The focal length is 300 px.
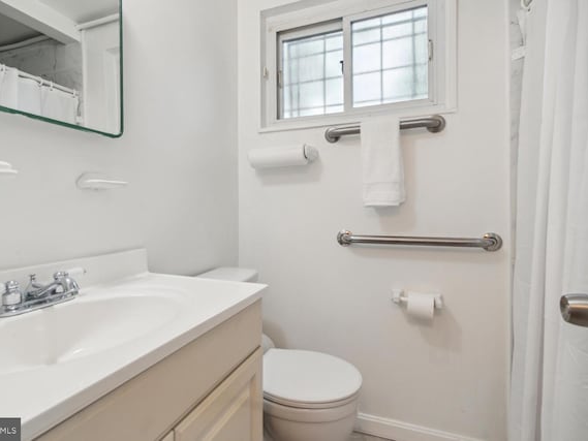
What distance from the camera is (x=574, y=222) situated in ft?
2.10

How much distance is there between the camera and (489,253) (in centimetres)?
130

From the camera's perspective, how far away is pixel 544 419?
739 millimetres

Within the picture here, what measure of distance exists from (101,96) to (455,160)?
1.35 m

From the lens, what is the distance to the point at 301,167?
155 centimetres

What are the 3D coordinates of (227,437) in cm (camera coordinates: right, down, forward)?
(-15, 50, 69)

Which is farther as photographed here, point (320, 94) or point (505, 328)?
point (320, 94)

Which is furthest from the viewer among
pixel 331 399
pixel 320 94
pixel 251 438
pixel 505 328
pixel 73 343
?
pixel 320 94

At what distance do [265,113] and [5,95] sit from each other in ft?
3.86

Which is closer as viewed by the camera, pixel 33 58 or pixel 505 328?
pixel 33 58

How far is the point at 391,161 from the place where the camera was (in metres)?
1.34

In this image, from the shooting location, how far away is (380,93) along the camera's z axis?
5.03 ft

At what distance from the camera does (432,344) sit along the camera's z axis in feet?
4.53

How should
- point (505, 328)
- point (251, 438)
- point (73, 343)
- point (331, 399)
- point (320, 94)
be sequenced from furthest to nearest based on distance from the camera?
1. point (320, 94)
2. point (505, 328)
3. point (331, 399)
4. point (251, 438)
5. point (73, 343)

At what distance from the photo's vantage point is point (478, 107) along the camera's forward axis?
1.31 meters

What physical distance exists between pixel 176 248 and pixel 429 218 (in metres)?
1.09

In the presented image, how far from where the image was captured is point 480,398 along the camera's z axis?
132 cm

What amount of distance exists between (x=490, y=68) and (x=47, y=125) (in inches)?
62.3

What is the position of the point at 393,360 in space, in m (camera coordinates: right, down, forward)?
(0.46, 0.65, 1.44)

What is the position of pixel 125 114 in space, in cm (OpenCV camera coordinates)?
(-57, -36, 100)

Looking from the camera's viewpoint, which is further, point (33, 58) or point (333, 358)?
point (333, 358)

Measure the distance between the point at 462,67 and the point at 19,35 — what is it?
1.52 metres

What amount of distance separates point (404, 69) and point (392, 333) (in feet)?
4.13
